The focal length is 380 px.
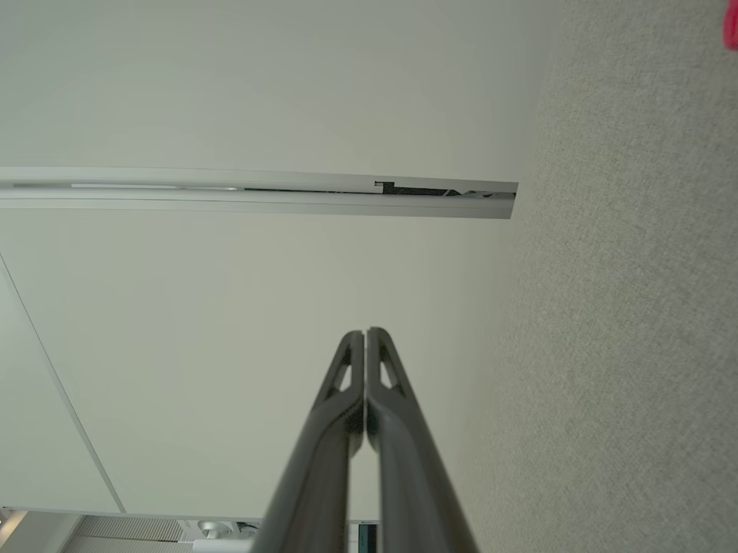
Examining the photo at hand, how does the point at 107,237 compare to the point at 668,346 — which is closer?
the point at 668,346

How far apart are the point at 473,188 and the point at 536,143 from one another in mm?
362

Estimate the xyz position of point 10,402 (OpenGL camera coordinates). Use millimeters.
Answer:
(-982, -342, -968)

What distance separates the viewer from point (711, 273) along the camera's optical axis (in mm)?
151

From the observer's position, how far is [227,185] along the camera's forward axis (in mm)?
718

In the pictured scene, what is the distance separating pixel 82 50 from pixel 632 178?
825mm

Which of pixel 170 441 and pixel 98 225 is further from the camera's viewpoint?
pixel 170 441

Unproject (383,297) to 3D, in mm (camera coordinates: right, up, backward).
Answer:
(28, -43, -784)

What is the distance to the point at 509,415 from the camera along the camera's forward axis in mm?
325

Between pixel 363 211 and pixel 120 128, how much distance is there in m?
0.461

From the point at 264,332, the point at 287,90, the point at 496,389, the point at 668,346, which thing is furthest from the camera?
the point at 264,332

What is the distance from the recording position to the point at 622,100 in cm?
21.9

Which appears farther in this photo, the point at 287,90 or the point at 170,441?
the point at 170,441

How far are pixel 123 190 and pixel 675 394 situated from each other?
2.807ft

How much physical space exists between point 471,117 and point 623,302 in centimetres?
52.7

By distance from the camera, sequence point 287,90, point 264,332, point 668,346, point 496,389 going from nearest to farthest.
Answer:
point 668,346 < point 496,389 < point 287,90 < point 264,332

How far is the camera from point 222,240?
75.8 centimetres

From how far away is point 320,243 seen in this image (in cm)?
74.8

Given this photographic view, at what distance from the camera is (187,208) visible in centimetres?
73.4

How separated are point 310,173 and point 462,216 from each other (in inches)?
11.44

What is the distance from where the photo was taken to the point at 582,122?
0.260 m

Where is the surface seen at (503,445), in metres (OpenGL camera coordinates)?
(0.120, -0.151, -0.330)

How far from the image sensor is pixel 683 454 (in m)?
0.152
